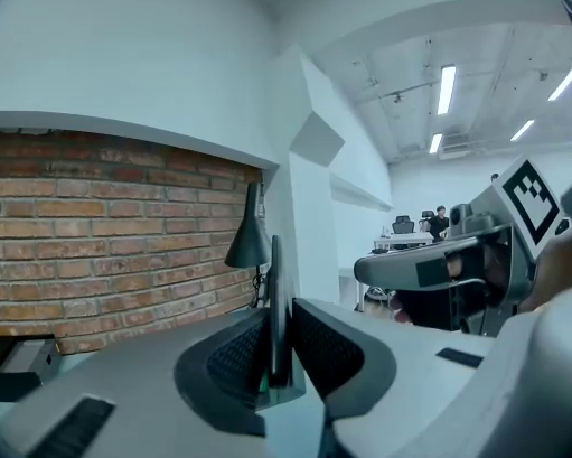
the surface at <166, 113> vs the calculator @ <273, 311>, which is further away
the surface at <166, 113>
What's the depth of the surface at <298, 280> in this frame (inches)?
29.2 inches
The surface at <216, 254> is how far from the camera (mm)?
642 millimeters
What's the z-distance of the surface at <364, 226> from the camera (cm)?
236.9 centimeters
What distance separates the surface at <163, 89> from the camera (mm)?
353 millimeters
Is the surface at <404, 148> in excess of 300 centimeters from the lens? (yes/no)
yes
